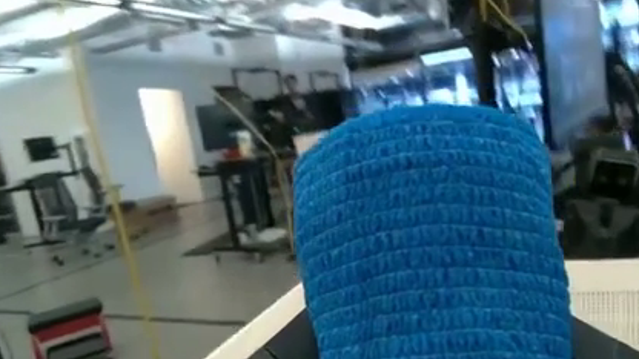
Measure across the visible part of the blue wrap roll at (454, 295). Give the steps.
True size ≈ 3.9 cm
Edges: (309, 312), (567, 283)
Size in pixels = √((567 − 309)² + (312 − 283)²) = 260 px
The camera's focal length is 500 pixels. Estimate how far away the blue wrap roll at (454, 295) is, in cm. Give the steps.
Depth = focal length × true size ÷ size in pixels = 500 × 3.9 ÷ 260 = 7.5 cm
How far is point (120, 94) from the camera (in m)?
5.23
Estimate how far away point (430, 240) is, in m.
0.07
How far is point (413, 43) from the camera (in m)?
5.50
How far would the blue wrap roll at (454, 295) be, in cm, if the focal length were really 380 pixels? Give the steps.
Depth = focal length × true size ÷ size in pixels = 380 × 3.9 ÷ 260 = 5.7 cm
